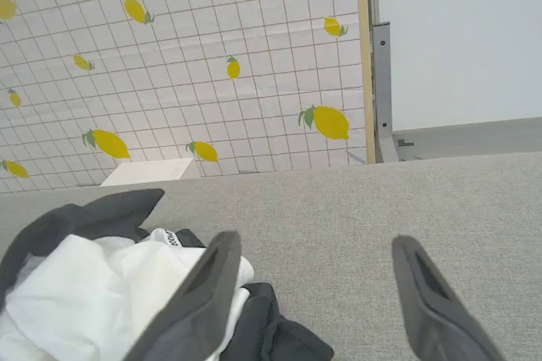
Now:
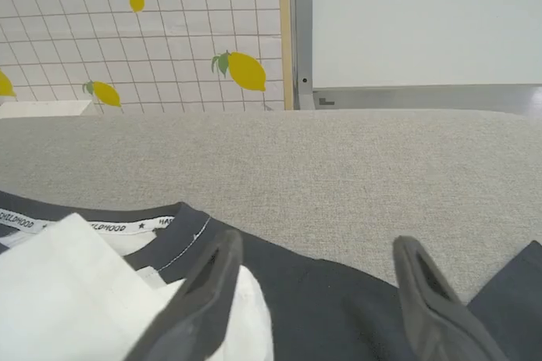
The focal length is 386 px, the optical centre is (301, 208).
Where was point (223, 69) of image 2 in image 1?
[309, 122]
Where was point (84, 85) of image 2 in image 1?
[187, 145]
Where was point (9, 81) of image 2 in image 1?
[125, 145]
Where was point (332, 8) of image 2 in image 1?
[409, 56]
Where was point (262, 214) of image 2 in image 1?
[385, 268]
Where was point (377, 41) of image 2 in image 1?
[456, 81]
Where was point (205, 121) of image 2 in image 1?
[314, 179]
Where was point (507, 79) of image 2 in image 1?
out of view
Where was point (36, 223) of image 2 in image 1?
hidden
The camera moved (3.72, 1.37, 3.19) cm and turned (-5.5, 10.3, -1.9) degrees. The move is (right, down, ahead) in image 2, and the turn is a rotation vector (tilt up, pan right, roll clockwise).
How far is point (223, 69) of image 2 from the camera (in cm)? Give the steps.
Same point in image 1: (309, 122)
Lens distortion: small
Corrected for the turn = (309, 122) rotated by (5.5, -10.3, 1.9) degrees = (242, 80)
Shift in x = 242 - 223 = 19 px
Pixels from centre = 242 - 301 = -59 px
Depth = (focal length × move right - pixels from centre × move ahead) / shift = (386 × 3.72 - (-59) × 3.19) / 19 = (1435.92 - (-188.21)) / 19 = 1624.13 / 19 = 85.5 cm
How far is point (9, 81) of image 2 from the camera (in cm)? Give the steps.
Same point in image 1: (125, 145)
Lens distortion: too large to triangulate
Estimated depth ≈ 86.7 cm
